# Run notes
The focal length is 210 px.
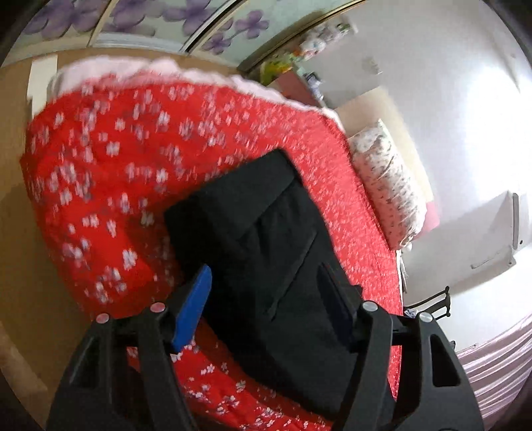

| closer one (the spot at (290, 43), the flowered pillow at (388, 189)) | the flowered pillow at (388, 189) |
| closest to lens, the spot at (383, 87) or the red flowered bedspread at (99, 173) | the red flowered bedspread at (99, 173) |
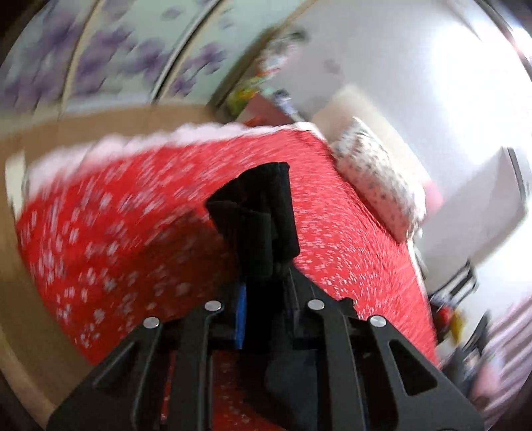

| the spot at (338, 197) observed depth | 34.0 in |
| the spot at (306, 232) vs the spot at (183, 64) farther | the spot at (183, 64) |
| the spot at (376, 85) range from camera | 55.6 in |
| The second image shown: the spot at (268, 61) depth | 59.2 in |
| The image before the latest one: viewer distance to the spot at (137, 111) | 5.5 in |
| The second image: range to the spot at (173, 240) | 9.0 in |
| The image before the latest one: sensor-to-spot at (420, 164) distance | 58.4 in |
